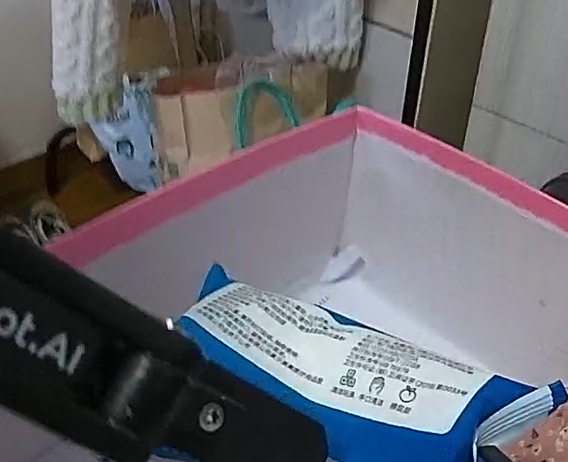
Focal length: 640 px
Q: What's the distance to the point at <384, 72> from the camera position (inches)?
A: 49.9
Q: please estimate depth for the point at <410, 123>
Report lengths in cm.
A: 85.2
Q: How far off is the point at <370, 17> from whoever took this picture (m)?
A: 1.233
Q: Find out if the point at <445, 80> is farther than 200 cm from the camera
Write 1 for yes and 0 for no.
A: 0
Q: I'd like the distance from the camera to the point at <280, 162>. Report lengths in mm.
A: 302
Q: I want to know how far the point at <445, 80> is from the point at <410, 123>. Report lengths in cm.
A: 36.4
